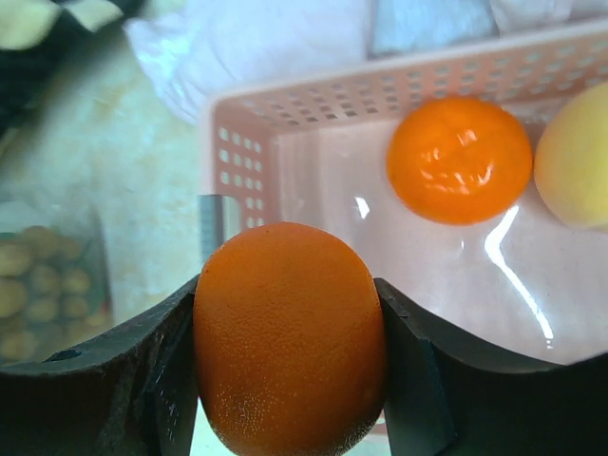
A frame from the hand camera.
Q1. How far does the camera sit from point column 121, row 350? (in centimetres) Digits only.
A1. 7.5

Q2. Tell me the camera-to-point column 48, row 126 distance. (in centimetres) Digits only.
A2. 38.7

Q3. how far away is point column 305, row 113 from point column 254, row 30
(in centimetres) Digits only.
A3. 6.5

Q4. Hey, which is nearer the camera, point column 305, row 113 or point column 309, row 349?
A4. point column 309, row 349

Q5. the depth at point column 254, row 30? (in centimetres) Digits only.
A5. 25.3

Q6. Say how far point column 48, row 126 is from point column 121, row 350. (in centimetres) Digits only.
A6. 41.0

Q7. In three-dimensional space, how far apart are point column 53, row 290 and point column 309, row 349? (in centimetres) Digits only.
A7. 27.8

